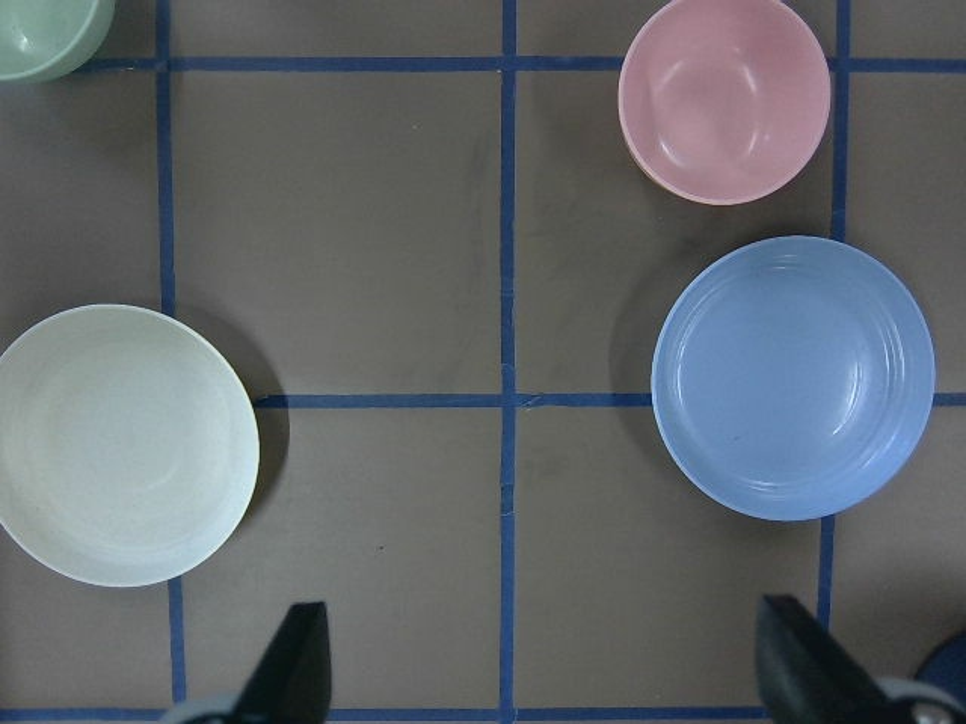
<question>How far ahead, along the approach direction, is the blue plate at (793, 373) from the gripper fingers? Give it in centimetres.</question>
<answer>35.5 cm.</answer>
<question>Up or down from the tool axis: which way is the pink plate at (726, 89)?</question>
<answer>Up.</answer>
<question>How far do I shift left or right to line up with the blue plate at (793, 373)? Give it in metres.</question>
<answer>0.210 m right.</answer>
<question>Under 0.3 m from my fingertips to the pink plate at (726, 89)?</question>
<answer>No.</answer>
